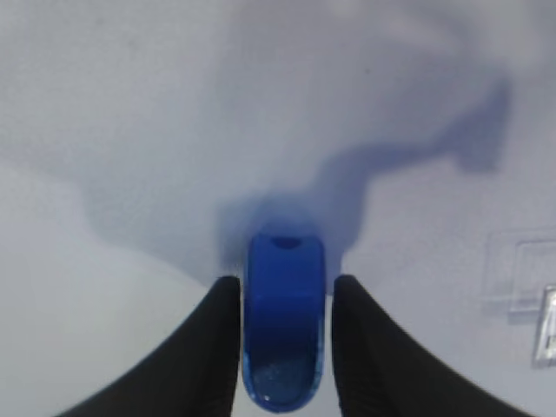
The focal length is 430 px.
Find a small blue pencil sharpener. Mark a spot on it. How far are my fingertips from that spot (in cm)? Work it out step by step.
Where the fingertips would meet: pixel (286, 306), depth ~ 12.0 cm
Small blue pencil sharpener: pixel (284, 282), depth ~ 9.8 cm
Ahead = object depth - fingertip depth = 9.8 - 12.0 = -2.2 cm
Right of the fingertips ~ -0.1 cm
Down from the fingertips ~ -1.1 cm
Straight-line distance = sqrt(ahead**2 + right**2 + down**2) = sqrt((-2.2)**2 + (-0.1)**2 + (-1.1)**2) = 2.5 cm
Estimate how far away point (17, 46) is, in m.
0.10
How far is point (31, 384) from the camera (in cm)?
14.7
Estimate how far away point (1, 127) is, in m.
0.11
